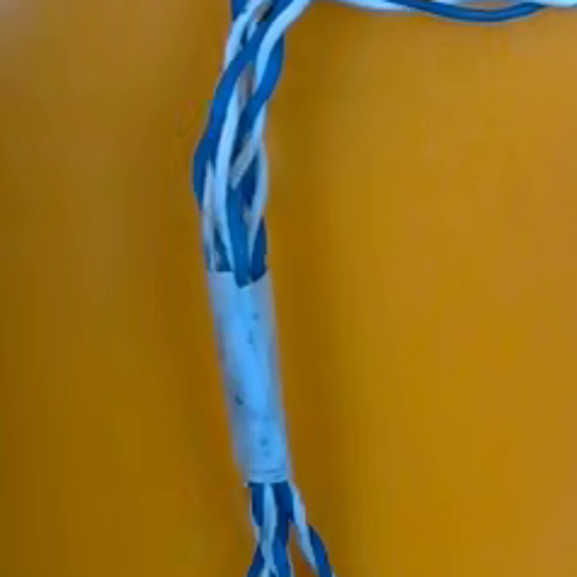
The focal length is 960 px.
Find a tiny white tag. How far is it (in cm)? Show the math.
Position in the image: (246, 328)
Edges: (240, 288), (264, 480)
Apparent size = sqrt((264 - 240)^2 + (480 - 288)^2) = 193 px
Physical size ≈ 2.1 cm
Distance = focal length * physical size / apparent size = 960 * 2.1 / 193 = 10.4 cm
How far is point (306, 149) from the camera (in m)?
0.104
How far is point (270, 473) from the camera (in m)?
0.103
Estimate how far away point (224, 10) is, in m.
0.103
